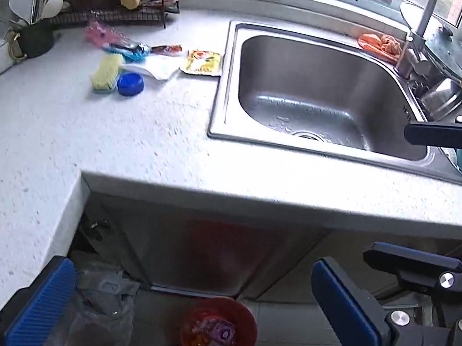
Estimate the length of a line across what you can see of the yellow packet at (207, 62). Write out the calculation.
True size ≈ 6.3 cm
Edge pixels: (185, 61), (221, 64)
Size in pixels = √((221 - 185)² + (64 - 61)²) = 36 px
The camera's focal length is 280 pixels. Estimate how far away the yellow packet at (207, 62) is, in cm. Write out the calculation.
Depth = focal length · true size / size in pixels = 280 · 6.3 / 36 = 49.0 cm
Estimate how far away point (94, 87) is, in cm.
44.1
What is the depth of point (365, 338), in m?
0.066
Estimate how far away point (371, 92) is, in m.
0.575
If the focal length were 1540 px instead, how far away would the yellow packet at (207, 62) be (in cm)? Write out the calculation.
Depth = focal length · true size / size in pixels = 1540 · 6.3 / 36 = 269.5 cm
